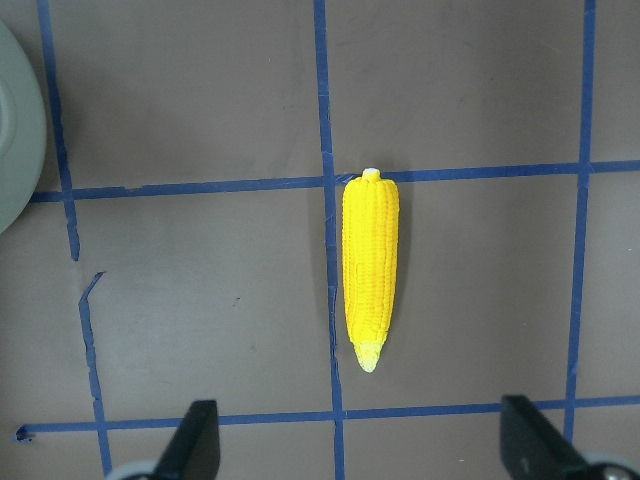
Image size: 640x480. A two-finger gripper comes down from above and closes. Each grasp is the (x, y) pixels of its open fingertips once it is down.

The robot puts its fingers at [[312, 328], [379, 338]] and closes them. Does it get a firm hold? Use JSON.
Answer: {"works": false, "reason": "off_balance"}

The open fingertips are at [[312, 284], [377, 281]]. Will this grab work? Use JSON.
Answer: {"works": false, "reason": "finger_hits_object"}

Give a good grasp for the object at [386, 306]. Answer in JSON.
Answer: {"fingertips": [[332, 274], [403, 273]]}

